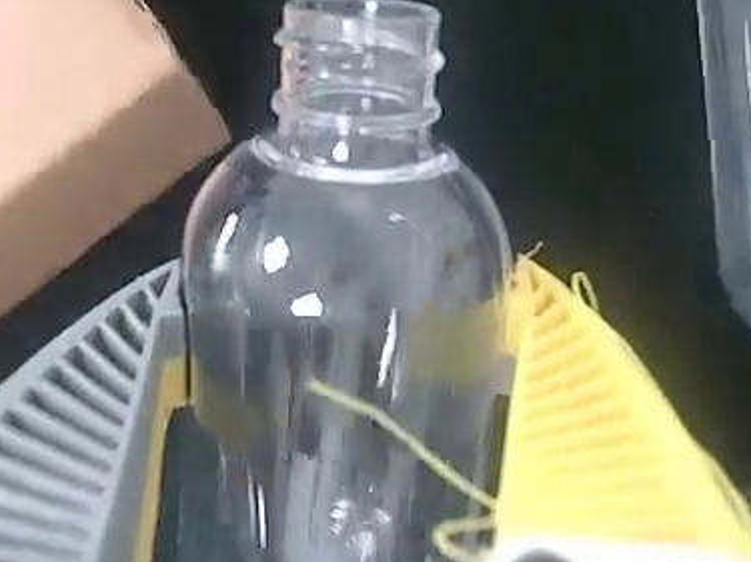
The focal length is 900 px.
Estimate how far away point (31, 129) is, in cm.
33.3
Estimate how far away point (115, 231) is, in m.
0.30
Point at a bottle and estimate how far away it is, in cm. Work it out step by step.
Location: (347, 247)
Edge pixels: (188, 322), (500, 326)
Size in the image = √((500 - 188)² + (326 - 322)²) = 312 px
Real size ≈ 4.0 cm
Depth = focal length × real size / size in the image = 900 × 4.0 / 312 = 11.5 cm
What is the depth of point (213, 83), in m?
0.32
